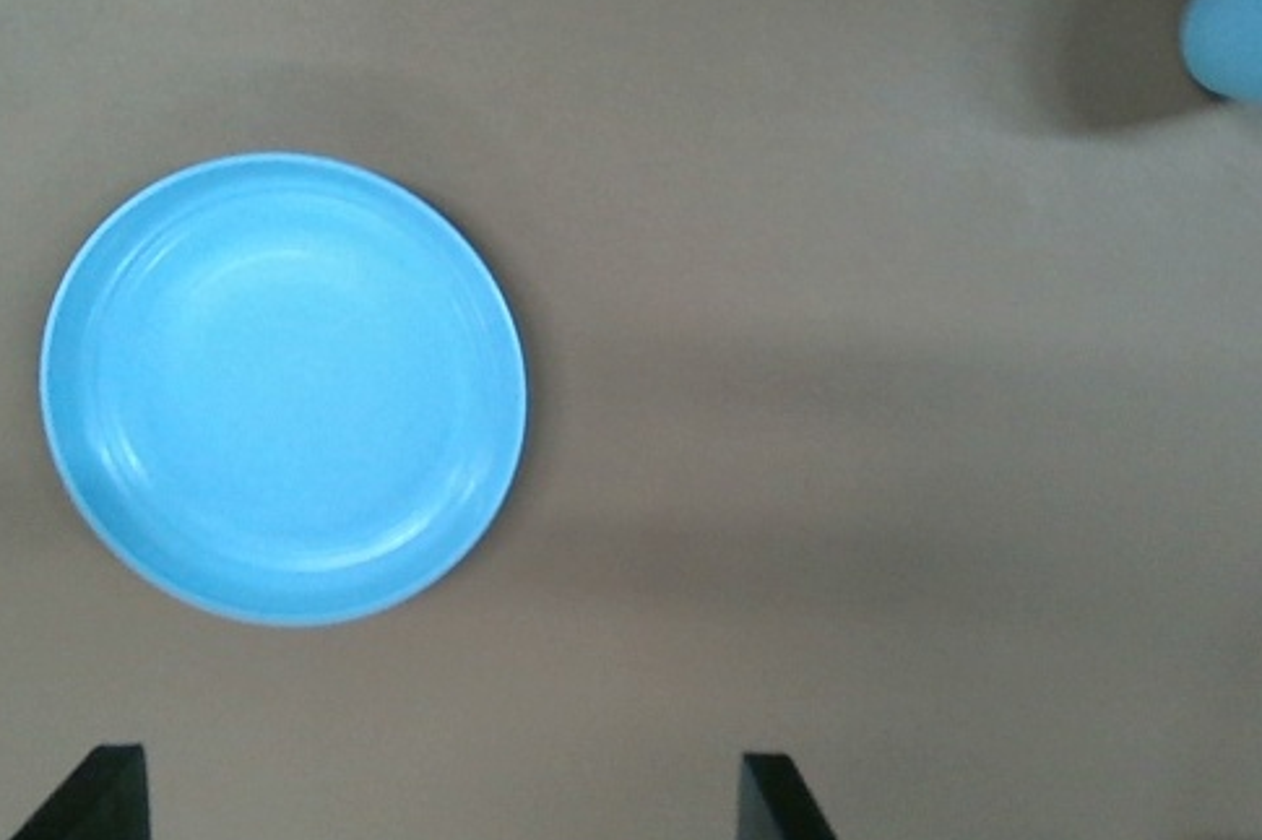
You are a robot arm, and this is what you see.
Does the blue plate at pixel (284, 365) measure less than 410 mm from side to side? -> Yes.
